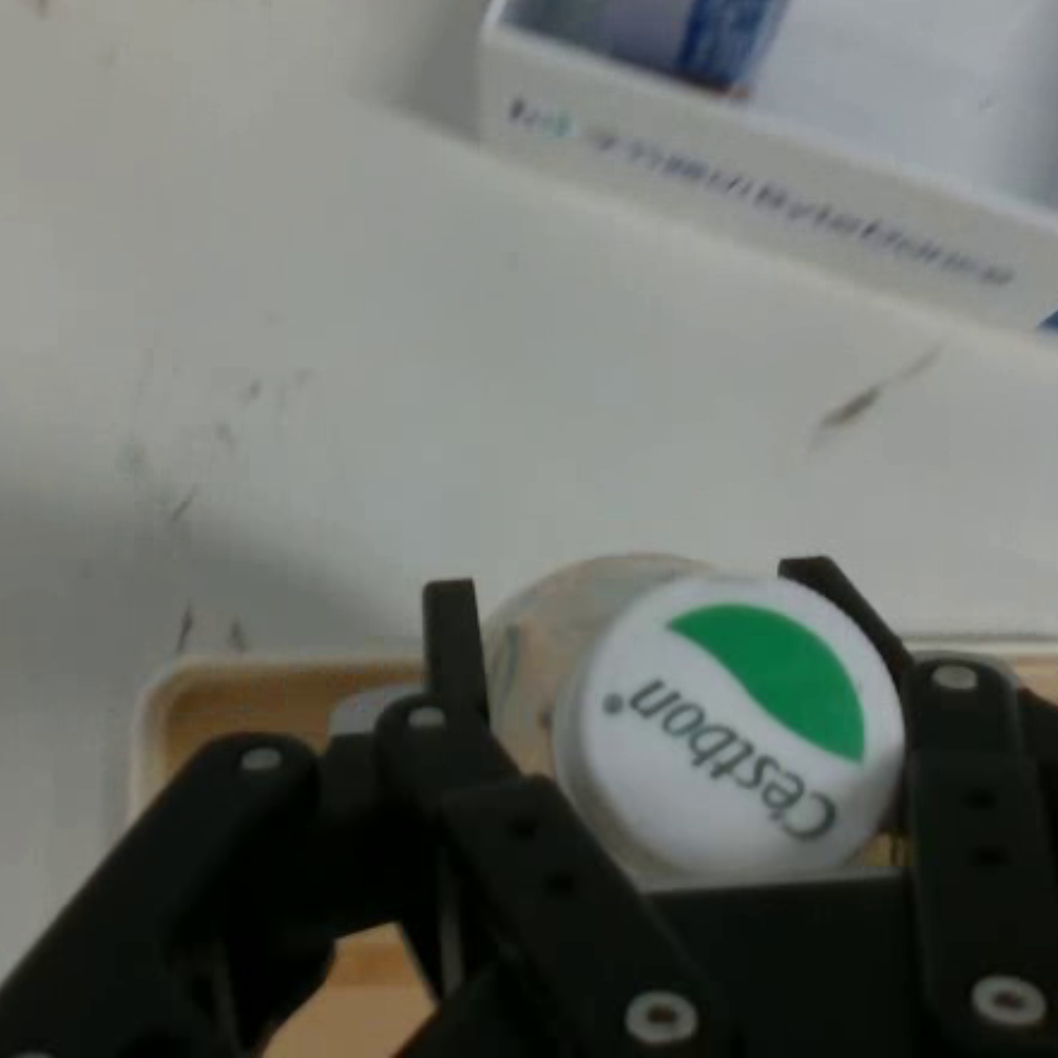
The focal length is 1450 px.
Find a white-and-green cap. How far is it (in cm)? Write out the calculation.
Location: (730, 723)
Endpoints: (556, 731), (901, 717)
Size in the image = √((901 - 556)² + (731 - 717)²) = 345 px
True size ≈ 3.4 cm
Depth = focal length · true size / size in the image = 1450 · 3.4 / 345 = 14.3 cm
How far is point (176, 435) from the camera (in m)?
0.46
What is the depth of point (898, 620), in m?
0.44
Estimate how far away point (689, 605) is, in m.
0.16
